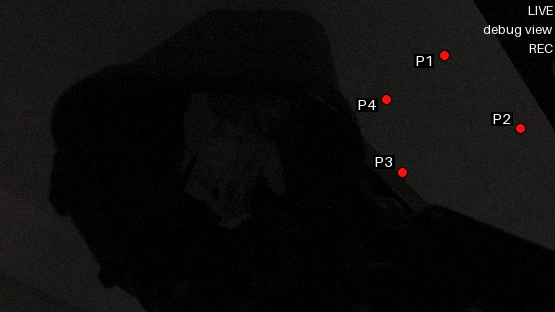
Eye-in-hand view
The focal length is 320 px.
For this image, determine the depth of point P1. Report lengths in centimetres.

25 centimetres

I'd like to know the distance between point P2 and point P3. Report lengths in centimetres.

11 centimetres

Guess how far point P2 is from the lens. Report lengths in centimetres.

28 centimetres

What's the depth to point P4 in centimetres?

28 centimetres

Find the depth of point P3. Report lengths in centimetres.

33 centimetres

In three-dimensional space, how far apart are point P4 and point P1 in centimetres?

6 centimetres

